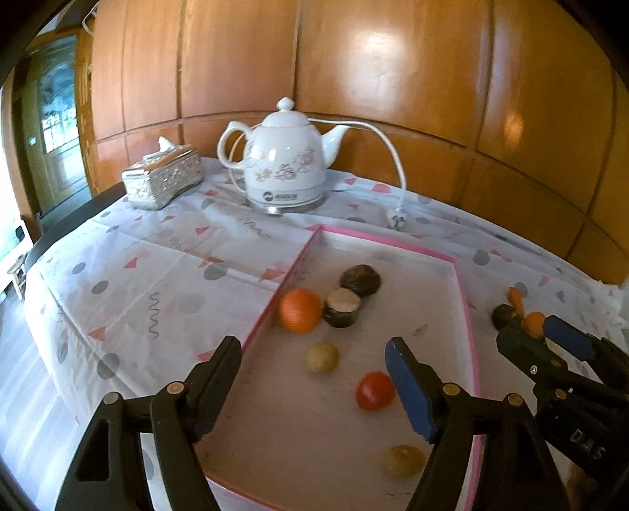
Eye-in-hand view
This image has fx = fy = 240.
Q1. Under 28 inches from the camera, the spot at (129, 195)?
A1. yes

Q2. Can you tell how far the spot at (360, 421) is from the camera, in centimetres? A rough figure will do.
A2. 16 centimetres

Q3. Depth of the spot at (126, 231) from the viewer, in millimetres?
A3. 353 millimetres

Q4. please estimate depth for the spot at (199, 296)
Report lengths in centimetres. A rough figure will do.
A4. 25 centimetres

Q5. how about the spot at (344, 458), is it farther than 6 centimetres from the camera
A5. yes

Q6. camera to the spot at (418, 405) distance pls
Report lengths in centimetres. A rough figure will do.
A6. 7 centimetres

